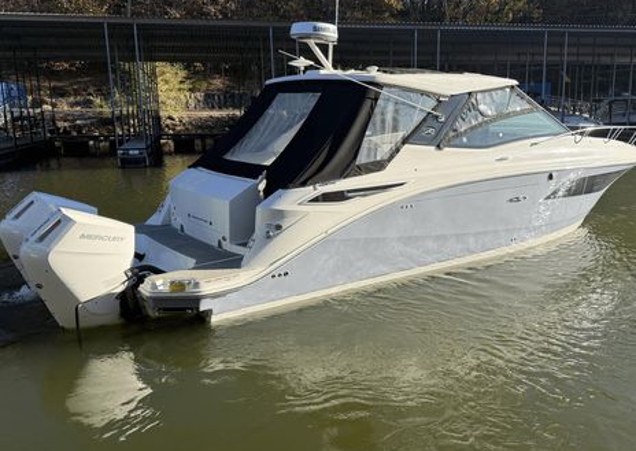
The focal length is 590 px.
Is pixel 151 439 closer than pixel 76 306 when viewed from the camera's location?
Yes

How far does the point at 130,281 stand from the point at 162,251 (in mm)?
777

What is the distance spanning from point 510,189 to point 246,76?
27.3 metres

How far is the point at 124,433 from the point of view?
154 inches

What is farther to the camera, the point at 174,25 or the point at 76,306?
the point at 174,25

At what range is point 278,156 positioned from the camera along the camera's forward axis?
5.83 m

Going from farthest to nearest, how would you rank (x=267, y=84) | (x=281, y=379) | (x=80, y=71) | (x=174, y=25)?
1. (x=80, y=71)
2. (x=174, y=25)
3. (x=267, y=84)
4. (x=281, y=379)

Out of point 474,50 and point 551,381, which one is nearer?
point 551,381

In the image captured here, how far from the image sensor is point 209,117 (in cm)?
2635

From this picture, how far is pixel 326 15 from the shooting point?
33474 millimetres

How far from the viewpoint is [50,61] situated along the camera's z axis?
24845 mm

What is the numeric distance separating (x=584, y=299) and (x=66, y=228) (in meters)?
4.92

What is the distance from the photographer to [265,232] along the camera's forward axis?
5250 mm

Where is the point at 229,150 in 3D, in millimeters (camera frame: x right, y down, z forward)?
(-961, -824, 6516)

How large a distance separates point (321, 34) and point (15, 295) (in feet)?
13.7

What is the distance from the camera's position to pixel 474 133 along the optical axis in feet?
21.5

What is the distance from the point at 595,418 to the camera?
3.92 metres

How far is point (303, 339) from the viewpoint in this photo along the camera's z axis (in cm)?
513

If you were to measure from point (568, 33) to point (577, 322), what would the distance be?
1574 centimetres

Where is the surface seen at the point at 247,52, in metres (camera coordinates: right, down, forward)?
(-2.88, -7.08, 24.33)

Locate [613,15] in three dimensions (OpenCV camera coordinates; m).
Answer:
(20.19, -14.34, 39.37)

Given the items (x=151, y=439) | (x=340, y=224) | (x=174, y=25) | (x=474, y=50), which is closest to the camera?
(x=151, y=439)

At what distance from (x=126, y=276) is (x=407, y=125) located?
10.2 ft
